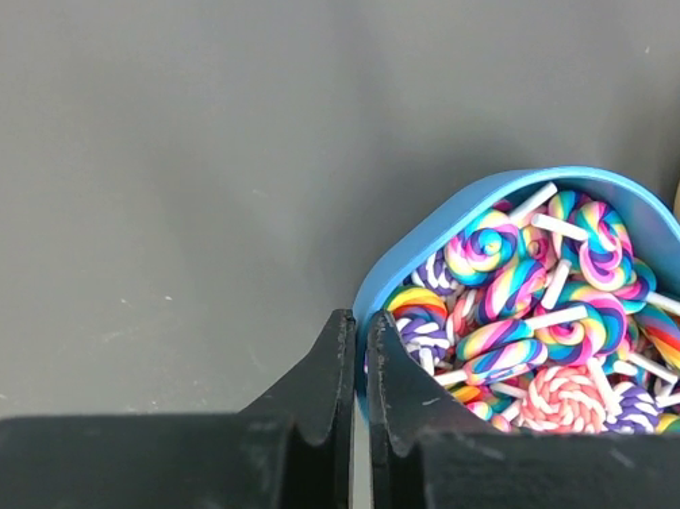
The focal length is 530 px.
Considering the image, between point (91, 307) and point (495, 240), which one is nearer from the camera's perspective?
point (495, 240)

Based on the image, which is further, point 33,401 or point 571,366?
point 33,401

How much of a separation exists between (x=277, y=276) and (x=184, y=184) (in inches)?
1.62

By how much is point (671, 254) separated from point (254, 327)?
129 mm

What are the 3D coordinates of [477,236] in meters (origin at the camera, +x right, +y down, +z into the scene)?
(0.039, -0.005, 0.150)

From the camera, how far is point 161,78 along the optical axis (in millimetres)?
162

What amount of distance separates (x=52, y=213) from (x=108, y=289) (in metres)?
0.029

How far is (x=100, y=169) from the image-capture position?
0.543 ft

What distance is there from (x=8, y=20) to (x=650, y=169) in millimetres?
206

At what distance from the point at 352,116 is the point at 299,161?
22 mm

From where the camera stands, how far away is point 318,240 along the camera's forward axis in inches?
6.77

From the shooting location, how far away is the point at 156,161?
6.53 inches

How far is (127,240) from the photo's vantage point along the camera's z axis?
169 mm

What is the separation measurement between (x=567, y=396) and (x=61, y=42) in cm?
18.4

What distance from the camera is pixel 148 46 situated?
0.160 meters

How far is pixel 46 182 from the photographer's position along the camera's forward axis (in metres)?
0.165

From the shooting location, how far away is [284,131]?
16.6cm

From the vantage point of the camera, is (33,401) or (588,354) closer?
(588,354)

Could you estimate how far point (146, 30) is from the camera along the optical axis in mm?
159

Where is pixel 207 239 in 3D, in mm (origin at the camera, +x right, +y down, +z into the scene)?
(-42, -5, 170)

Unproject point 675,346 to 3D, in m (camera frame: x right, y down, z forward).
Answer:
(0.103, 0.028, 0.156)
